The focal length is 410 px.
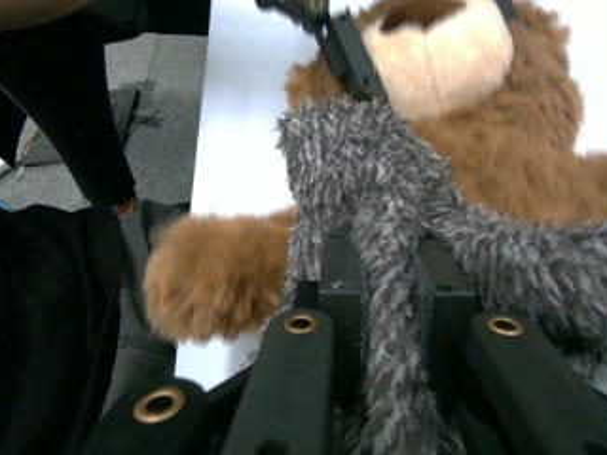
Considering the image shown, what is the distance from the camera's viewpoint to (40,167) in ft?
4.19

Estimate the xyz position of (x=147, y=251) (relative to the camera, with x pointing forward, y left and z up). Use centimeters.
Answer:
(37.9, 13.8, -2.1)

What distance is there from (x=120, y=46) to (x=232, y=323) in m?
1.75

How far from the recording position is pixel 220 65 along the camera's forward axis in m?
0.34

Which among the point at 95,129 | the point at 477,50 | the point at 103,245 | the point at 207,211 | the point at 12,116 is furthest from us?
the point at 12,116

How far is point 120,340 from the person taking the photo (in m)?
0.31

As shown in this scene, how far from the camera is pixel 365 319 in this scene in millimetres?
79

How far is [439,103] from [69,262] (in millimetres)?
306

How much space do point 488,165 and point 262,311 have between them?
100 mm

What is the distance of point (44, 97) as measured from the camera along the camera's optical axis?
0.41 meters

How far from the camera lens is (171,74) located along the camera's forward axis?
1.47m

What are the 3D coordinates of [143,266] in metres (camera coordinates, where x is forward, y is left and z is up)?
(0.366, 0.137, -0.034)

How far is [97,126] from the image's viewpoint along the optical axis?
0.46m

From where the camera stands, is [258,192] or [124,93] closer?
[258,192]

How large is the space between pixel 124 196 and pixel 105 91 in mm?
138

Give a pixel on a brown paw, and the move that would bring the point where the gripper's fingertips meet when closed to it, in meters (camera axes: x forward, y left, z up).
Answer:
(211, 275), offset (0.042, 0.051, -0.011)

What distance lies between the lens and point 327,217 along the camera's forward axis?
0.11 meters

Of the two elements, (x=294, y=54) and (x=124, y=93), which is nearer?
(x=294, y=54)
